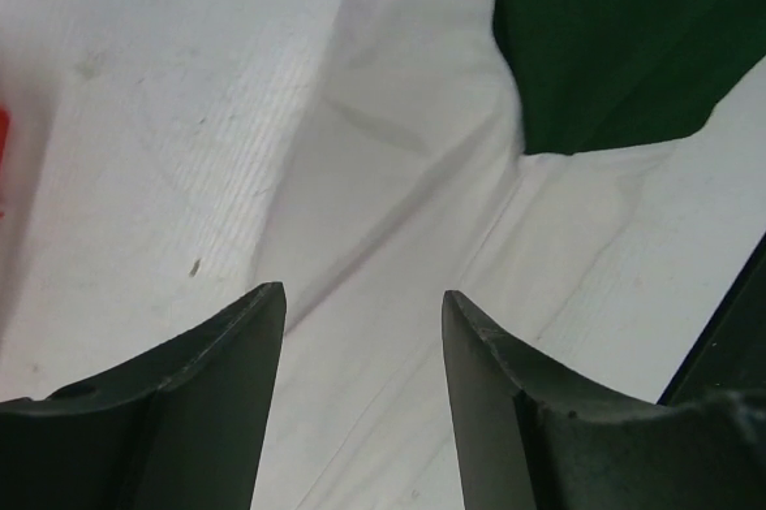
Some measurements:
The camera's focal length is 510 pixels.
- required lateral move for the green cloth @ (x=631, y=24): right
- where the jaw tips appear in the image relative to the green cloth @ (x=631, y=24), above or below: below
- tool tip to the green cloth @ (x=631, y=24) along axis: 20.0 cm
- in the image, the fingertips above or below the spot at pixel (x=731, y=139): below
